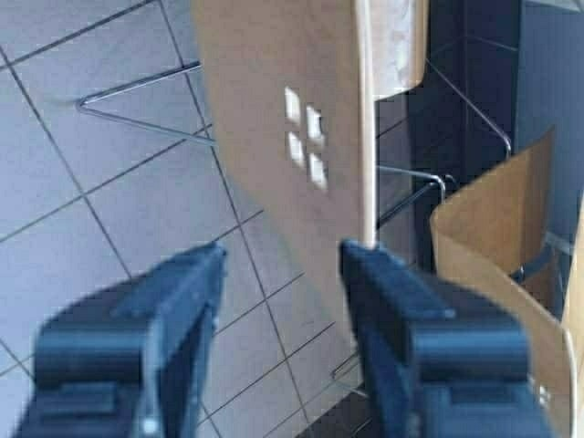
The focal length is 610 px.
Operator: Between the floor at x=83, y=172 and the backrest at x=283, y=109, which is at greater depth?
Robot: the floor
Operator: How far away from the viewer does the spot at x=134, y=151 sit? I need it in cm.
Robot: approx. 123.0 centimetres
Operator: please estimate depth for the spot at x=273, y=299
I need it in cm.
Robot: approx. 171.0 centimetres
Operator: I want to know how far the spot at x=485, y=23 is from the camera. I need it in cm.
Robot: approx. 139.7 centimetres
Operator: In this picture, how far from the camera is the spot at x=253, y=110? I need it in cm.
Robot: approx. 55.2 centimetres
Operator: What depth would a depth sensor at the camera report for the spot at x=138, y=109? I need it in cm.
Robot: approx. 118.7 centimetres
